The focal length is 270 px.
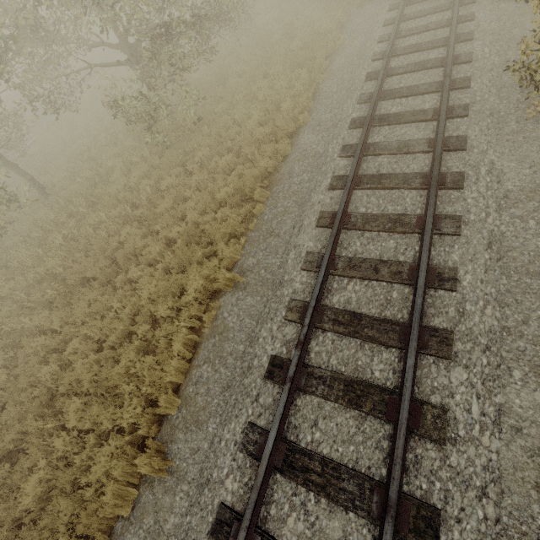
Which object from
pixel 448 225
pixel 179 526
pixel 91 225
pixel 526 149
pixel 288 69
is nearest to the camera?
pixel 179 526

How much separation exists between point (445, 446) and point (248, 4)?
2164 cm

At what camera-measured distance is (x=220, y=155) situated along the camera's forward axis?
9.05m

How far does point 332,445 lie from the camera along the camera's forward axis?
3.62 m

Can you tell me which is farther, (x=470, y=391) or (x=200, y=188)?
(x=200, y=188)

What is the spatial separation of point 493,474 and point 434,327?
67.1 inches

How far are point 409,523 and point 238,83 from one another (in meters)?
14.1

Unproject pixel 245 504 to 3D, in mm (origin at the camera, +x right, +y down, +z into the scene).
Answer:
(-323, 3140, 3621)

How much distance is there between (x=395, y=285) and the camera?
4.42 m

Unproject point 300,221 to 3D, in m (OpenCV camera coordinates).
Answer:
(0.68, -1.07, 5.93)

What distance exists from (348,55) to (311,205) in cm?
673

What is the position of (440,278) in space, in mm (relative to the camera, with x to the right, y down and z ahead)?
(2632, 137, 4180)

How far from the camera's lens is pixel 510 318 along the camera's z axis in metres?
3.79

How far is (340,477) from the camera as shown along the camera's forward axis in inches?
133

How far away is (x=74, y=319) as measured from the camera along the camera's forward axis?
758 cm

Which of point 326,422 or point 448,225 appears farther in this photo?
point 448,225

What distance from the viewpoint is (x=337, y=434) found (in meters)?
3.67

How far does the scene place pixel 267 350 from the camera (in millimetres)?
4609

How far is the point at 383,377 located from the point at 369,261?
192cm

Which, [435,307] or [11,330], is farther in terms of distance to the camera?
[11,330]

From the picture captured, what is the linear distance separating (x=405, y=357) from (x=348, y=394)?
96cm

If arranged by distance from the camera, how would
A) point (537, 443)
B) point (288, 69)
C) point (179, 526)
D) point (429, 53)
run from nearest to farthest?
point (537, 443), point (179, 526), point (429, 53), point (288, 69)

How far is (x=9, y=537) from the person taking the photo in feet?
15.1
